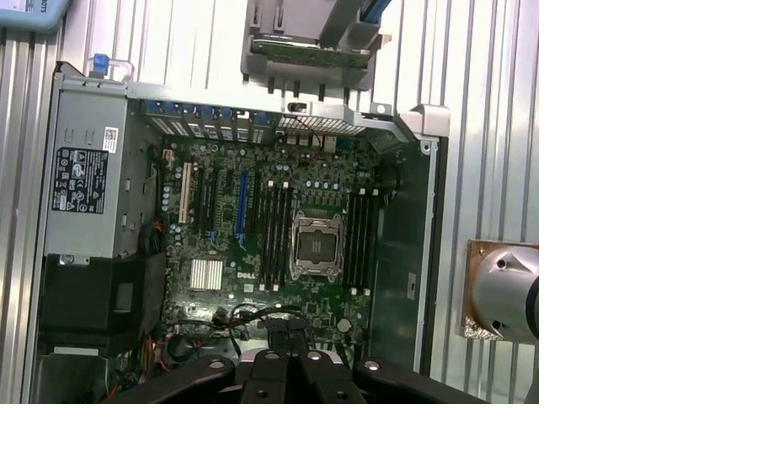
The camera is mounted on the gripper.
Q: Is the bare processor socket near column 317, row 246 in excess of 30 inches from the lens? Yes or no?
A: no
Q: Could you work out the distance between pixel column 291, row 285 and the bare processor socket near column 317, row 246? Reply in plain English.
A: Roughly 2.7 inches.
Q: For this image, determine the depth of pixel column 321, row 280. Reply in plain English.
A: I'd say 19.5 inches.
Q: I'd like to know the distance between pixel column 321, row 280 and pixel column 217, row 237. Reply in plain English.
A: roughly 6.6 inches
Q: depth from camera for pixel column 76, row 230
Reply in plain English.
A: About 12.9 inches.
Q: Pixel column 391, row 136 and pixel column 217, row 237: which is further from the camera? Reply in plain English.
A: Pixel column 217, row 237 sits farther back.
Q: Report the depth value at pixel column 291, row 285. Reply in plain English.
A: That's 19.3 inches.
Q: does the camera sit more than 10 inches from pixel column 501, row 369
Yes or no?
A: yes
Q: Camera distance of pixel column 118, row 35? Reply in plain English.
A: It's 19.6 inches away.
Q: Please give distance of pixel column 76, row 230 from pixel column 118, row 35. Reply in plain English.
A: Close to 13.1 inches.
